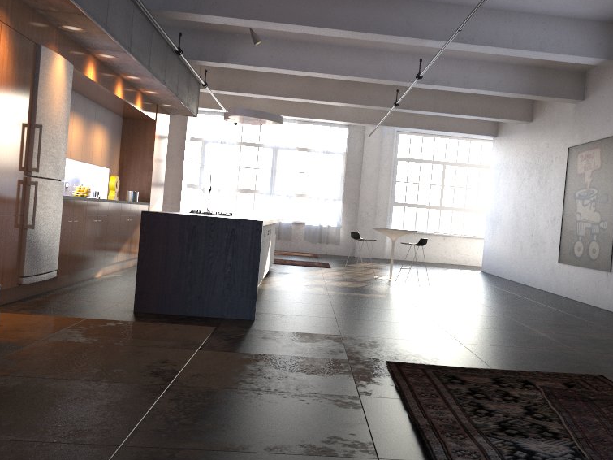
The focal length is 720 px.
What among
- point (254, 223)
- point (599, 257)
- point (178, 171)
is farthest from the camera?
point (178, 171)

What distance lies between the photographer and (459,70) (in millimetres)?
12192

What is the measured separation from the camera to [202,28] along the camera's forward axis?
12.1 metres

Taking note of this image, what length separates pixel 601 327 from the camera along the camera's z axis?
8317mm

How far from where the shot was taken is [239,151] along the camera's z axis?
20.8 meters

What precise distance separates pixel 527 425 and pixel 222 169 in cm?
1749

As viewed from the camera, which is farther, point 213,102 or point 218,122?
point 218,122

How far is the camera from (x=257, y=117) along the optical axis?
1251 cm

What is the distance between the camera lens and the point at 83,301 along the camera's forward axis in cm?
751

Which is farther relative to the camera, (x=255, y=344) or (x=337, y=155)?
(x=337, y=155)

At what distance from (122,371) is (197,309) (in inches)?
97.6

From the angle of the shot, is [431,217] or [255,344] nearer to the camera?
[255,344]

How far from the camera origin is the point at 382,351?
578cm

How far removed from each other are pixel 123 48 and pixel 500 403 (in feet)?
19.3

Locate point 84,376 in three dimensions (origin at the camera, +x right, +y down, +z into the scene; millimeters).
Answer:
(-1281, 853, 4333)

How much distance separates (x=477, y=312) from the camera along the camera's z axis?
8.99 m

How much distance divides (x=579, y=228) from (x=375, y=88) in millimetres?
5376

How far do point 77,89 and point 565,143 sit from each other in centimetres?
840

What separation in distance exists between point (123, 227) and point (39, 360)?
6.30 meters

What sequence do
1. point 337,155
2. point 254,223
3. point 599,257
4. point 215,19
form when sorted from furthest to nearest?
1. point 337,155
2. point 599,257
3. point 215,19
4. point 254,223

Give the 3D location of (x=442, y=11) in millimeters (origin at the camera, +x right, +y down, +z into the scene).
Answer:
(1766, -2849, 9272)

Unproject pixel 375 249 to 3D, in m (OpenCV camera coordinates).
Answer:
(2.00, 0.55, 20.74)

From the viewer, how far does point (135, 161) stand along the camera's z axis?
12477 mm
